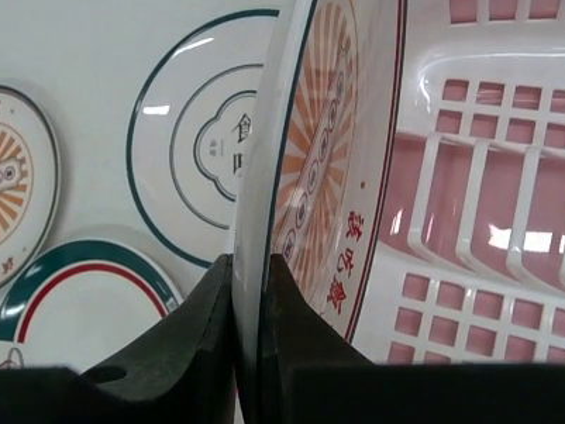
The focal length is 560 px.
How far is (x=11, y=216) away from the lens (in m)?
0.45

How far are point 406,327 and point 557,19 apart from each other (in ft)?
0.61

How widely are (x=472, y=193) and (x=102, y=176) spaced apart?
26.8 centimetres

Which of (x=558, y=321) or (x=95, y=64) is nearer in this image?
(x=558, y=321)

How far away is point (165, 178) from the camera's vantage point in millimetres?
397

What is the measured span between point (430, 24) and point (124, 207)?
0.25 m

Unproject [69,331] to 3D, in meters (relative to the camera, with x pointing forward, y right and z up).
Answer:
(0.409, -0.157, -0.088)

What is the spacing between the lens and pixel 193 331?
0.09 m

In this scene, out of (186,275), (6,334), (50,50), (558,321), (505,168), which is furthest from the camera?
(50,50)

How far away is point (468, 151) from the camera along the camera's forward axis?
12.47 inches

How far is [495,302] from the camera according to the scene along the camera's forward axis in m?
0.30

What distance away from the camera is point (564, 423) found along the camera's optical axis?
3.2 centimetres

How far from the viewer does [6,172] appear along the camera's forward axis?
17.82 inches

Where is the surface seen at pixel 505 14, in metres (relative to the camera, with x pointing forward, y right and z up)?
(0.295, 0.119, 0.106)

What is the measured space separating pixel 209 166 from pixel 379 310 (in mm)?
153

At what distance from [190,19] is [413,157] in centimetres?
20.7

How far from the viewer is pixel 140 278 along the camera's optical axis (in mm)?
389

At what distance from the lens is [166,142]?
40.0 centimetres

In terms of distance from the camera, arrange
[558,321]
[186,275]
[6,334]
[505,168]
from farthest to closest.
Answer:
[6,334] → [186,275] → [505,168] → [558,321]

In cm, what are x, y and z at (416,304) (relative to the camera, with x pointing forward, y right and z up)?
(31.6, 7.5, -5.2)

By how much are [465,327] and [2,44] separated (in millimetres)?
442

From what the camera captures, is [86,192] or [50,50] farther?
[50,50]

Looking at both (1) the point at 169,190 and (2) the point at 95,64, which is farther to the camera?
(2) the point at 95,64
